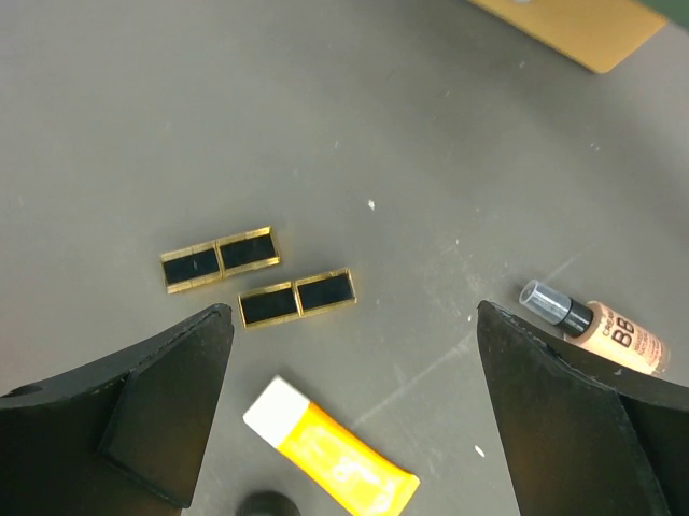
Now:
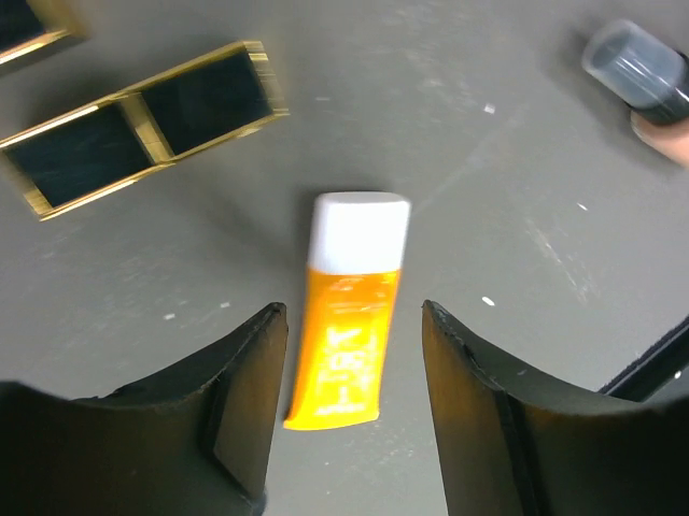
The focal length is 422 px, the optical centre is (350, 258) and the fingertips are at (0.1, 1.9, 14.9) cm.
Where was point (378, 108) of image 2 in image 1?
[406, 309]
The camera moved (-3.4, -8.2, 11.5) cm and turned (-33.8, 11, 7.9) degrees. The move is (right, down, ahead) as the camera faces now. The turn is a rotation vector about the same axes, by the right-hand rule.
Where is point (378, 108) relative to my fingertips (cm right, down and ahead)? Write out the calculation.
In image 1: (406, 309)
Lens distortion: small
Corrected for the turn = (406, 309) rotated by (33.8, -11, -7.9) degrees = (312, 41)
Disparity in y = 41 - 108 = -67 px
Pixels from centre = 41 - 258 = -217 px
Depth = (focal length * move down - pixels from centre * move ahead) / disparity = (422 * (-8.2) - (-217) * 11.5) / (-67) = (-3460.4 - (-2495.5)) / (-67) = -964.9 / (-67) = 14.4 cm
Right of the camera = (x - centre x) * depth / focal length = (378 - 350) * 14.4 / 422 = 1.0 cm
Down from the camera = (y - centre y) * depth / focal length = (108 - 258) * 14.4 / 422 = -5.1 cm
From the fingertips = (right, down, depth) - fingertips = (1.0, -5.1, 14.4) - (0.1, 1.9, 14.9) = (0.9, -7.0, -0.5) cm
Would closing now pinch that exact spot? no
